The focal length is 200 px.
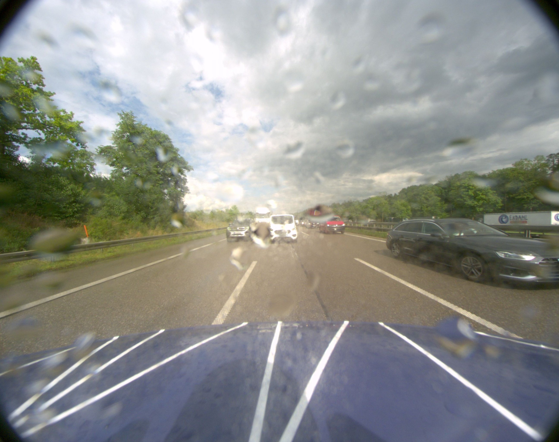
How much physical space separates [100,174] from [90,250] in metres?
15.7

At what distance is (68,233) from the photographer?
11618 mm

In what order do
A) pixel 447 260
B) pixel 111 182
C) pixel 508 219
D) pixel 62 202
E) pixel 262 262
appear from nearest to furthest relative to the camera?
pixel 447 260 → pixel 262 262 → pixel 62 202 → pixel 111 182 → pixel 508 219

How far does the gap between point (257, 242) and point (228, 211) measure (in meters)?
65.3

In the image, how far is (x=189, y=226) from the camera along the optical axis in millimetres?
26810

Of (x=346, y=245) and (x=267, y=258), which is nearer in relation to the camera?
(x=267, y=258)

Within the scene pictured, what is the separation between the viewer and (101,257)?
928 centimetres

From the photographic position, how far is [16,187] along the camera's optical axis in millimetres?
10556

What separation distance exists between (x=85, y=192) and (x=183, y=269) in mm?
12920

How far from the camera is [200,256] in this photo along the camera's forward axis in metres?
9.48

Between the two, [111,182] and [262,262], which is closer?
[262,262]

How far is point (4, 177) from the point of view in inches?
433

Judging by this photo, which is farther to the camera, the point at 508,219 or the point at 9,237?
the point at 508,219

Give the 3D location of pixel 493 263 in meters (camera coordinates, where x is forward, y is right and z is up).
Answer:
(4.21, 4.57, -0.87)

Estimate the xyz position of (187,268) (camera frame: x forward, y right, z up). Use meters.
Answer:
(7.15, -3.38, -1.64)

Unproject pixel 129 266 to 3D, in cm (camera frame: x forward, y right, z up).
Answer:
(782, -602, -173)

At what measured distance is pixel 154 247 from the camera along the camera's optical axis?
1259cm

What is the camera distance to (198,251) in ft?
37.8

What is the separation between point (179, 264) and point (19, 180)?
1272 cm

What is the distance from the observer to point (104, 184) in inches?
741

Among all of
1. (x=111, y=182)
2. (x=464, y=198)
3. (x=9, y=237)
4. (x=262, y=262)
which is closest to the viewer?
(x=262, y=262)

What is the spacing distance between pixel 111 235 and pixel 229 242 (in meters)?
7.76

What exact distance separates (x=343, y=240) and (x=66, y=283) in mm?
14572
